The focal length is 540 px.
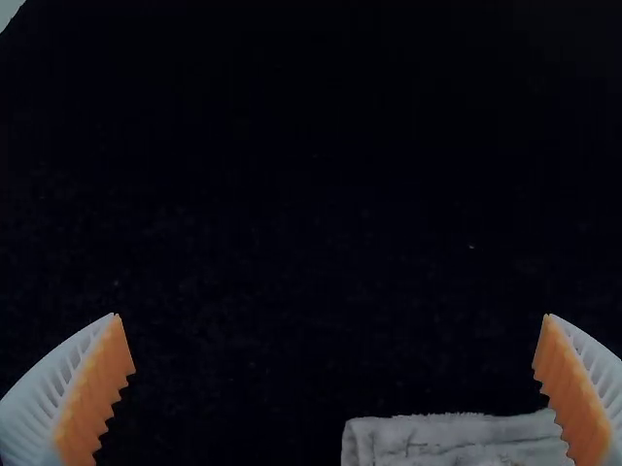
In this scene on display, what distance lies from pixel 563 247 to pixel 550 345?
0.638 feet

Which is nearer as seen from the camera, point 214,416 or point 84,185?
point 214,416

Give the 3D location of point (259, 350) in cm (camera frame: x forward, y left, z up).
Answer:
(21.7, 3.3, -4.5)

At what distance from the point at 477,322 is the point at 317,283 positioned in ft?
0.26

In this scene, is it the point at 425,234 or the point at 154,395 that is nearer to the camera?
the point at 154,395

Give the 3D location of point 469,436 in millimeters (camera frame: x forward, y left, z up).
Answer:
(201, -53, -79)

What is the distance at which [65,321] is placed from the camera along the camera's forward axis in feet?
0.66

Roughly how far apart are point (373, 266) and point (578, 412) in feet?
0.54

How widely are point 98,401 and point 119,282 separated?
0.427ft

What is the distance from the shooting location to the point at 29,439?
2.82 inches

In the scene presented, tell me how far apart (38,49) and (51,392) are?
0.957ft

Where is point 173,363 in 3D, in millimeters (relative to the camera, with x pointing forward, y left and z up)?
(205, 68, -49)

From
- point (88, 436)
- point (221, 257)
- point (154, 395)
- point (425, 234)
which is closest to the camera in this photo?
point (88, 436)

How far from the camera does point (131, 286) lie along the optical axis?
0.22 meters

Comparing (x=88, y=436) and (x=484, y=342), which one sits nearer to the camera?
(x=88, y=436)

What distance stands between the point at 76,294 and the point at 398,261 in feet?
0.50

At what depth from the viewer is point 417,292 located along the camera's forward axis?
24.9 centimetres

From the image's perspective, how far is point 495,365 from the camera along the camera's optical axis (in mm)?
237

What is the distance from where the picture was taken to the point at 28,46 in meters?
0.28

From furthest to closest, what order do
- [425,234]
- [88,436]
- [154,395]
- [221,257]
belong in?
[425,234]
[221,257]
[154,395]
[88,436]

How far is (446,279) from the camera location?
0.842ft

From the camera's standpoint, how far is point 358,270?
0.25 m

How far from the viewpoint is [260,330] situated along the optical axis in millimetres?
222
